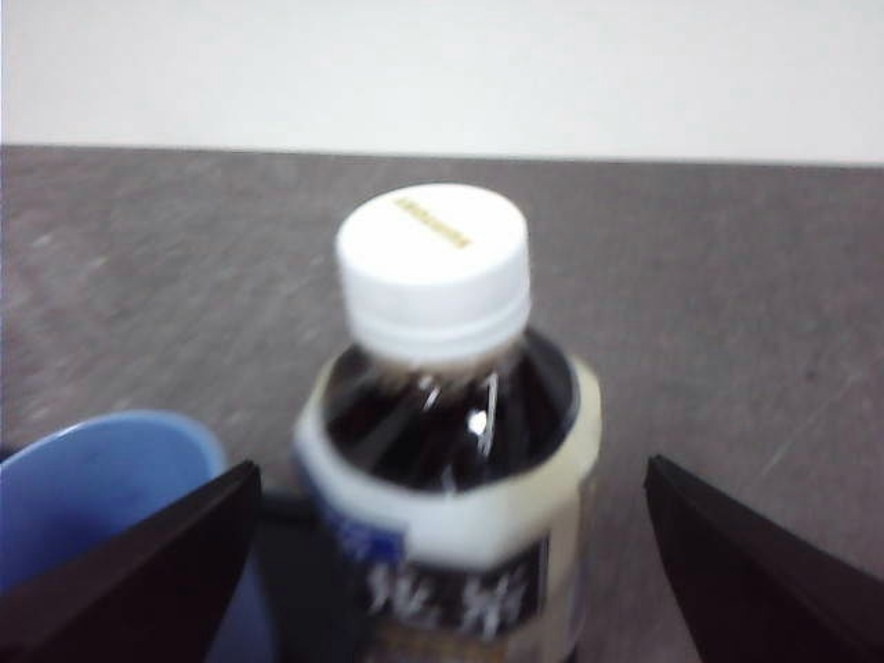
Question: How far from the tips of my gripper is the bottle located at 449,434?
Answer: 2.3 cm.

